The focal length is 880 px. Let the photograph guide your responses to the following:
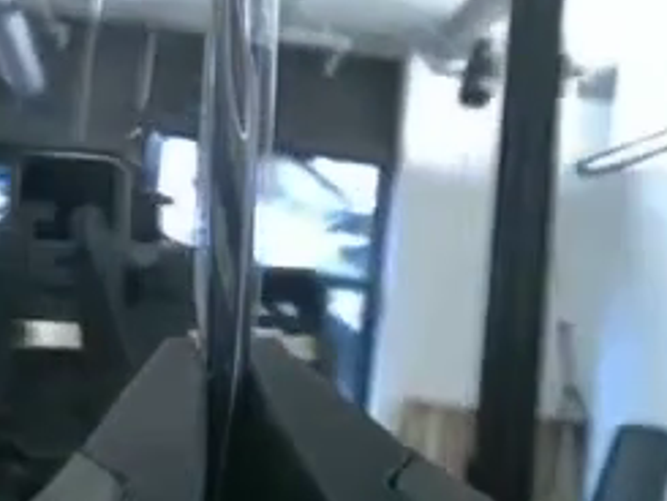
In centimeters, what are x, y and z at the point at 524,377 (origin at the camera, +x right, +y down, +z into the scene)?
(13.5, 9.3, 69.9)

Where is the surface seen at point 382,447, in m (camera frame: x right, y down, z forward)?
(0.004, 0.017, 0.078)

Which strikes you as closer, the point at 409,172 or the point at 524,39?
the point at 524,39

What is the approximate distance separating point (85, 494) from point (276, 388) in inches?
1.16

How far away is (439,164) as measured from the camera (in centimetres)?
504.7

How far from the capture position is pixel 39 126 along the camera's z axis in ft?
14.889

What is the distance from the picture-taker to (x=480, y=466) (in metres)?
0.690

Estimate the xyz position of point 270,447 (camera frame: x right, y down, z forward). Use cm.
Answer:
(-0.6, 1.8, 8.1)

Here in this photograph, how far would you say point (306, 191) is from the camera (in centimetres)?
499.1

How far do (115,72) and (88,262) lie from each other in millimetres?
4674

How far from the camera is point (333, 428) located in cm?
8.2

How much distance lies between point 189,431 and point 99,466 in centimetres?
1.1

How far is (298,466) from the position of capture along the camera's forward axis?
0.245ft

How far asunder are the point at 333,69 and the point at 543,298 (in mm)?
4549

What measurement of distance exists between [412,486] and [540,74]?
0.696 m

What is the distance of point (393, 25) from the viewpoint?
15.900 feet

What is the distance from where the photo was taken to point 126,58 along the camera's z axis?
4.673 metres

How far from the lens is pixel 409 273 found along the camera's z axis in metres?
4.936

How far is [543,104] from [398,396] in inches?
165.76
